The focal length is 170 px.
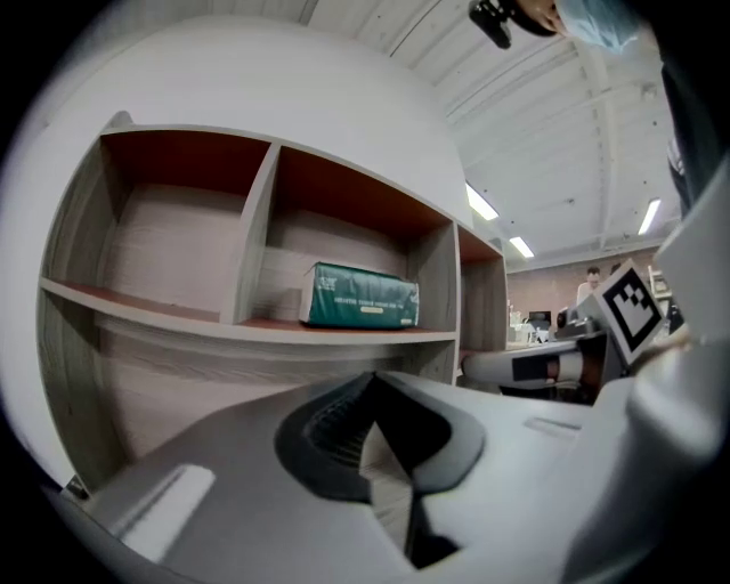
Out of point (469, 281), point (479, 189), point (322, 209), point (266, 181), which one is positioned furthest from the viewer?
point (479, 189)

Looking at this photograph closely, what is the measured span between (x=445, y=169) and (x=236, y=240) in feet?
2.427

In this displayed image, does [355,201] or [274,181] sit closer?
[274,181]

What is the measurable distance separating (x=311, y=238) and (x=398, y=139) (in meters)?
0.463

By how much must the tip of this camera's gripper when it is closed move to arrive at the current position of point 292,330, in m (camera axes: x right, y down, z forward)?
(-0.079, -0.015, 0.045)

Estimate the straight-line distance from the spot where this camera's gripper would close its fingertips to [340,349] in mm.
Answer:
191

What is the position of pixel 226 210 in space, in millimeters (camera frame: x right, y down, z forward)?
(-238, -135, 228)

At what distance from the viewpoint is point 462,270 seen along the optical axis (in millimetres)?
510

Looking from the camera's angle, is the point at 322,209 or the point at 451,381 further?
the point at 322,209

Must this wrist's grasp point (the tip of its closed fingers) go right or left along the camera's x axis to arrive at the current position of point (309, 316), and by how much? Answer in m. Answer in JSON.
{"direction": "left", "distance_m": 0.069}

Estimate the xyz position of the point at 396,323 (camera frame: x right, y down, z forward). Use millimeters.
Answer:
(42, 47, 235)

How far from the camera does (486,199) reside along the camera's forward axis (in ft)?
6.925

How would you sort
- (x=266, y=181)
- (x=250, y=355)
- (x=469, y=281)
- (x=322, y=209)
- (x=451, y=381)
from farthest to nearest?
(x=469, y=281) > (x=322, y=209) > (x=451, y=381) > (x=250, y=355) > (x=266, y=181)

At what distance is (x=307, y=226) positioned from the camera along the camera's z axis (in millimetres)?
293

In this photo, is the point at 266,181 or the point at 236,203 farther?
the point at 236,203

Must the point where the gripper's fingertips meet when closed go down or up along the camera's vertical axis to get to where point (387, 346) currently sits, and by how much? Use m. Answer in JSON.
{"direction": "down", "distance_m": 0.059}

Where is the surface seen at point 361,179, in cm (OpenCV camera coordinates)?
(-0.7, -15.3, 21.5)

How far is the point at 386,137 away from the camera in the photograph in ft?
1.362

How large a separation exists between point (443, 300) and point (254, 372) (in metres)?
0.335

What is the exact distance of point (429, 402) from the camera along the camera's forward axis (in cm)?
6.2

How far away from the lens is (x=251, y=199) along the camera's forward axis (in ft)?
0.444

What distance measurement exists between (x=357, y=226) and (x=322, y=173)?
0.147 m

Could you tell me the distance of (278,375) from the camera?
242 millimetres

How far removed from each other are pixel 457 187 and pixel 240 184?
722mm

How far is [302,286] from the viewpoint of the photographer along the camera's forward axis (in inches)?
11.00

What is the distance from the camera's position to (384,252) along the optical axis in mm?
369

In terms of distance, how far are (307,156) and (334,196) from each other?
86 mm
